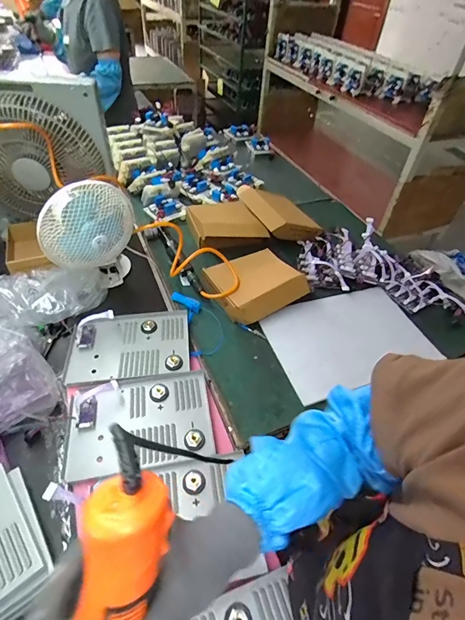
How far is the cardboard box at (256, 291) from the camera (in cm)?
94.2
